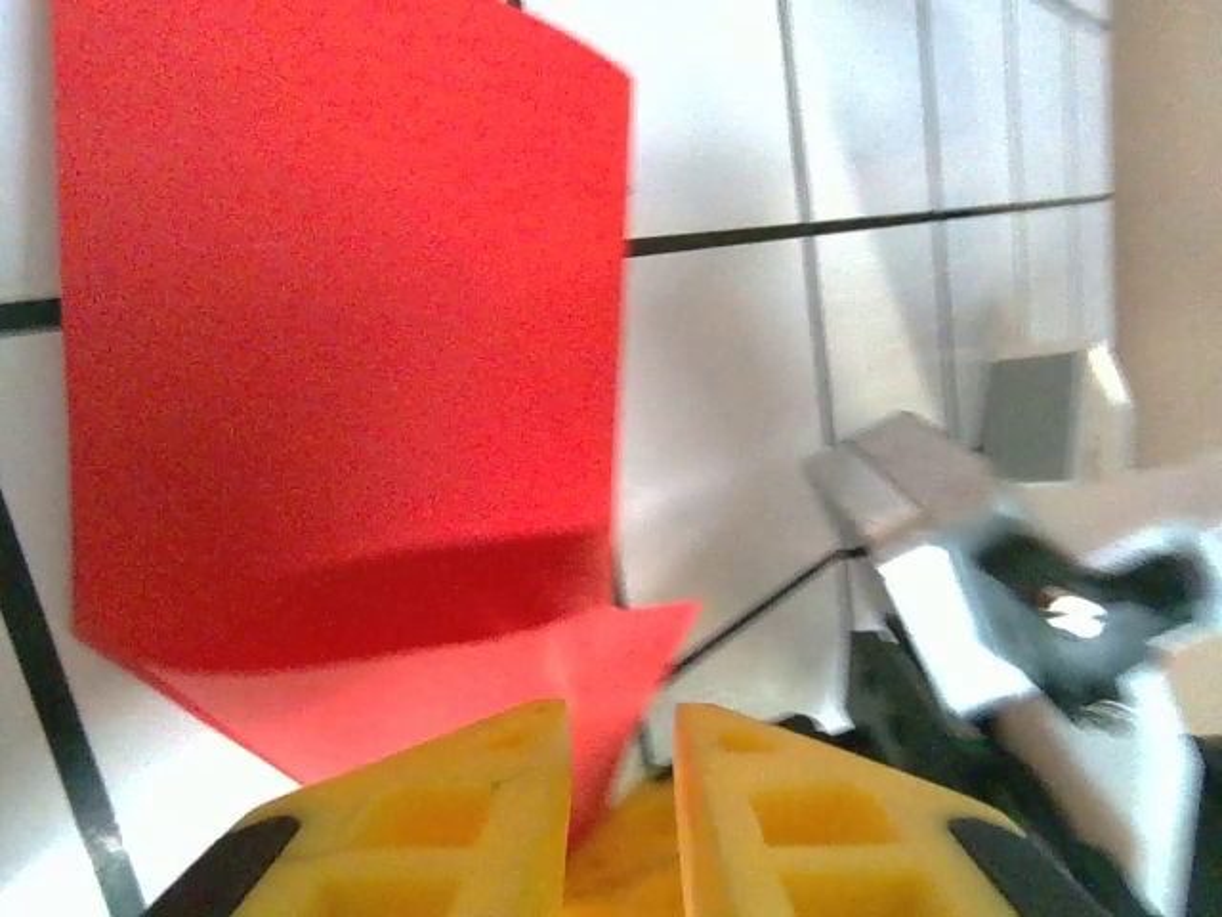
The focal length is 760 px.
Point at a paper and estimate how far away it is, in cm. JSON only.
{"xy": [344, 323], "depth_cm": 12.1}
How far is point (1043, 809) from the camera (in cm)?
13.8
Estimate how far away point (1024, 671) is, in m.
0.12
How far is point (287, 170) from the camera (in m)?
0.11
